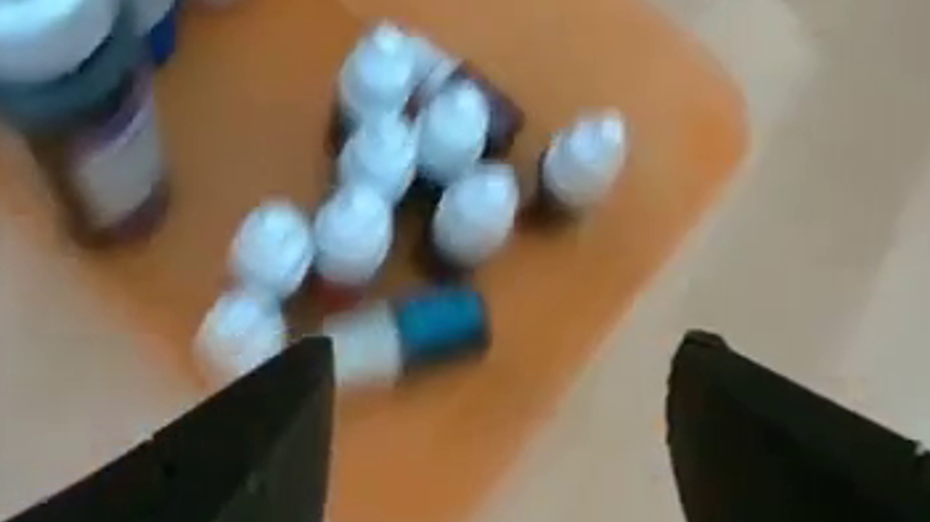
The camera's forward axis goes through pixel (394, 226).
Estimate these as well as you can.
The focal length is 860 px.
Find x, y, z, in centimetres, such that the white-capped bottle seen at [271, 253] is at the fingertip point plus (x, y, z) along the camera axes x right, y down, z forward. (-3.7, -1.3, 7.9)
